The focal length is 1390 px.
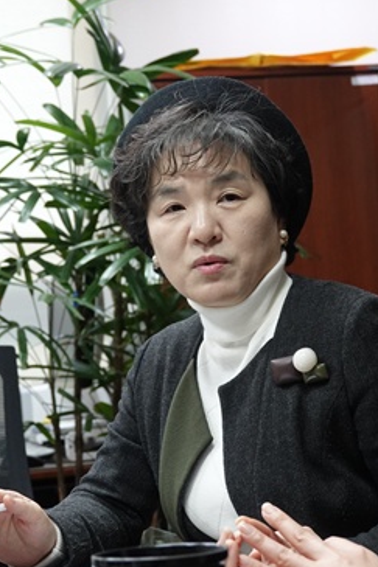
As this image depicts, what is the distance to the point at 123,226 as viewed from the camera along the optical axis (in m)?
2.08

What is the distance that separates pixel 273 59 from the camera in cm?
561

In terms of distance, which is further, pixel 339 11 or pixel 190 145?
pixel 339 11

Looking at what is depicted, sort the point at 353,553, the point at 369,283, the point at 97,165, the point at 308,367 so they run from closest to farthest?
the point at 353,553, the point at 308,367, the point at 97,165, the point at 369,283

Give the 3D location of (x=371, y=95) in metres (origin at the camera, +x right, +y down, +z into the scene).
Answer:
(0.77, -0.80, 5.88)

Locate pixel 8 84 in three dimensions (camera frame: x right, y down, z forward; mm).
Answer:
(-746, -824, 5780)

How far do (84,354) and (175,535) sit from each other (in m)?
2.30

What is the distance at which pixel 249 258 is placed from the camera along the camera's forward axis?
187cm

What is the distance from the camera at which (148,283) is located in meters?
3.81

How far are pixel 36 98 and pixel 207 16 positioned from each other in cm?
86

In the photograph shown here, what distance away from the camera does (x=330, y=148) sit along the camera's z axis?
19.1 feet

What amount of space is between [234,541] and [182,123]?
2.77 ft

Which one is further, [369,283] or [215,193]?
[369,283]

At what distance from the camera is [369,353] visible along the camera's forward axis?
1708 millimetres

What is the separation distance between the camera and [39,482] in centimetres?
437

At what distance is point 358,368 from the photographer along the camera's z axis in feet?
5.59

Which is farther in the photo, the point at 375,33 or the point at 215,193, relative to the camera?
the point at 375,33

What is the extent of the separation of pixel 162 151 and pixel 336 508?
0.55m

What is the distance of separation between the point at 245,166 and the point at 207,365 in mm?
277

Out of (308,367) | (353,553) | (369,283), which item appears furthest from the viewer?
(369,283)

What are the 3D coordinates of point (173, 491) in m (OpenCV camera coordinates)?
(-0.02, 0.27, 1.78)

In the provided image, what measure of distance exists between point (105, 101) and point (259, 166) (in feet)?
13.6

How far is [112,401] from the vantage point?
158 inches
